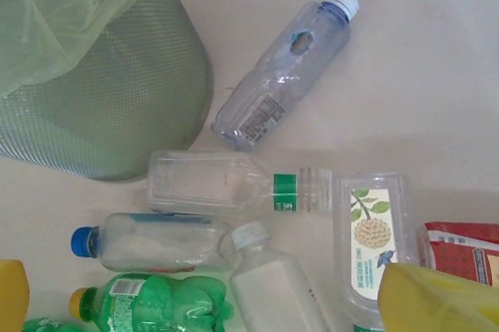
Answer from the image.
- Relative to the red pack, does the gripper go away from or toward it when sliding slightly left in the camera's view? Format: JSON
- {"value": "away from"}
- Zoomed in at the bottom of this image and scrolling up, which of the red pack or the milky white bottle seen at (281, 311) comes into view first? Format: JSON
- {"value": "the milky white bottle"}
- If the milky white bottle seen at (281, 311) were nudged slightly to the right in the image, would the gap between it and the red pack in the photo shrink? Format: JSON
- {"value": "yes"}
